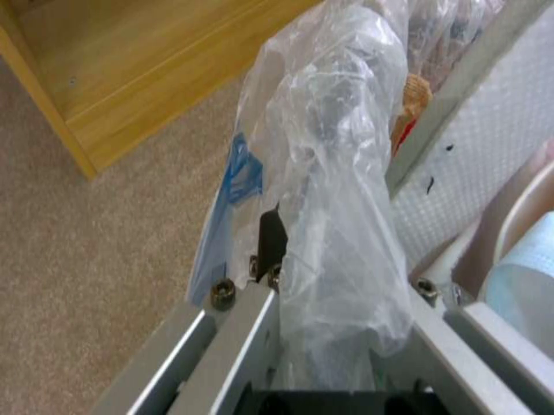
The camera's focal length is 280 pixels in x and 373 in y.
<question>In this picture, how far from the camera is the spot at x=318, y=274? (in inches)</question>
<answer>3.4 in</answer>
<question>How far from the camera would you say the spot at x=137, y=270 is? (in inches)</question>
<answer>16.0 in</answer>
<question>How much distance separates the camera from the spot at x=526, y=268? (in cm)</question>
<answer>10.9 cm</answer>
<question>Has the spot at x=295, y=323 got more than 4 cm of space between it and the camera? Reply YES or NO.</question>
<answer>YES</answer>
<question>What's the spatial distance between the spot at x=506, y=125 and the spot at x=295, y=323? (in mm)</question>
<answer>103 mm</answer>
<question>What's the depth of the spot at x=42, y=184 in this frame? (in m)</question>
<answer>0.472 m</answer>
